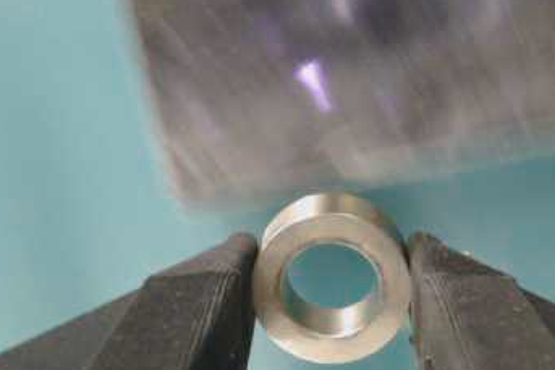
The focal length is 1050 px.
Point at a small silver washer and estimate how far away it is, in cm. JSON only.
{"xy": [329, 336], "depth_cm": 15.9}
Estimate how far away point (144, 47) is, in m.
0.21
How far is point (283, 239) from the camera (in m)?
0.15
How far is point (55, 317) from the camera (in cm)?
25.3
